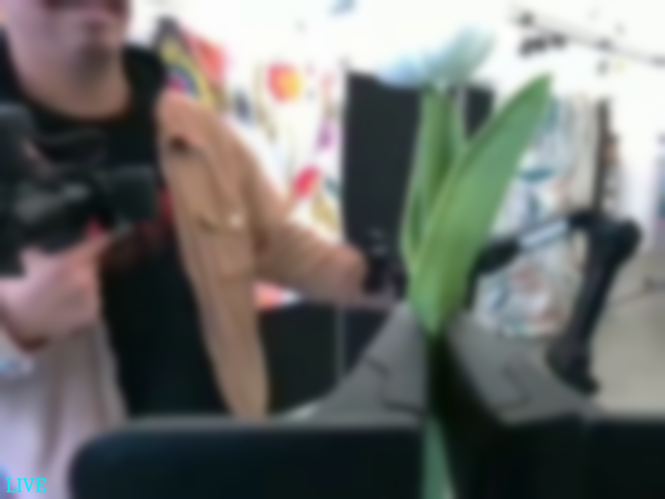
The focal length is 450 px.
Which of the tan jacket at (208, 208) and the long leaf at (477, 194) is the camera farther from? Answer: tan jacket
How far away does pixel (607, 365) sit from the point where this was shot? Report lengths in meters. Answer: 2.77
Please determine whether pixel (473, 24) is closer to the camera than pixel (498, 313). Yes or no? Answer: yes
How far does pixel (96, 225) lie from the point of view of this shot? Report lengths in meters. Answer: 0.45
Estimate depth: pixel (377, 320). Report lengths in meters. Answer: 2.58
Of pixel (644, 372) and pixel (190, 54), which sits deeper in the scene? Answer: pixel (644, 372)
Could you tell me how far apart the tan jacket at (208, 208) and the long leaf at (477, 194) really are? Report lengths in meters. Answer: 0.58
